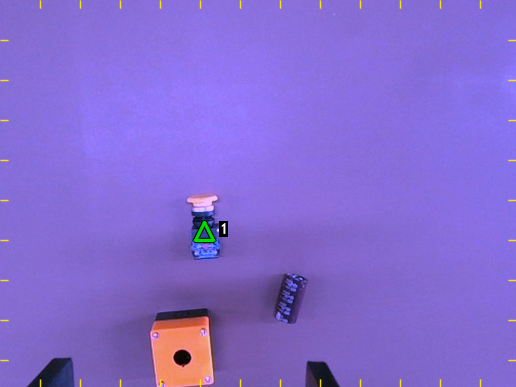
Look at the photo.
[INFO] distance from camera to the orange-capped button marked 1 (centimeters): 50
